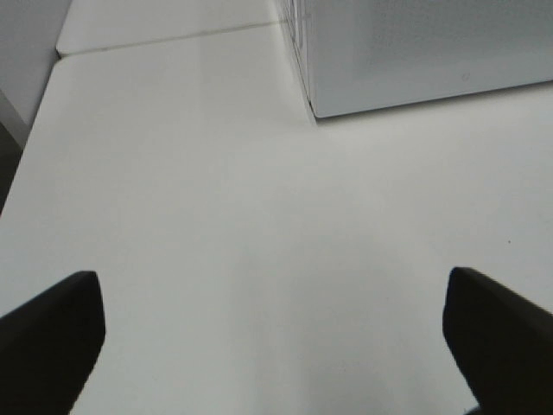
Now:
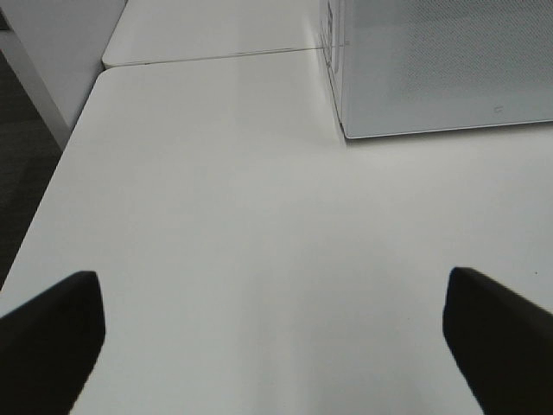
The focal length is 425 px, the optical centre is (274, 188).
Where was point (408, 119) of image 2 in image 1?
[377, 92]
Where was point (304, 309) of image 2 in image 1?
[284, 293]
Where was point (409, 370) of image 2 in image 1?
[392, 345]
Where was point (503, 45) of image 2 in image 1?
[467, 9]
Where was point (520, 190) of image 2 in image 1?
[491, 156]
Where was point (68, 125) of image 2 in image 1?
[26, 122]
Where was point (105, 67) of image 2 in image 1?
[61, 55]
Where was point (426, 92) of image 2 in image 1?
[393, 62]
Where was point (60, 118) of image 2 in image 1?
[16, 115]
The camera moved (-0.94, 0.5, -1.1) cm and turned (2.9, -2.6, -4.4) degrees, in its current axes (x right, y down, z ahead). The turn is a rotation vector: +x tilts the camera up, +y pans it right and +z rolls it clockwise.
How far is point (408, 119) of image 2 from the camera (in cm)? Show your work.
Match in image 1: (377, 92)
Lens distortion: small
Without the rotation = (377, 92) rotated by (-2.9, 2.6, 4.4) degrees = (403, 122)
Parallax in x = 403 - 408 = -5 px, too small to triangulate
Estimated depth ≈ 49.7 cm
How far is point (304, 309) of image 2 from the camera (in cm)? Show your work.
Match in image 1: (284, 293)
Lens distortion: small
Without the rotation = (284, 293) rotated by (-2.9, 2.6, 4.4) degrees = (295, 318)
Parallax in x = 295 - 304 = -9 px, too small to triangulate
Estimated depth ≈ 38.6 cm
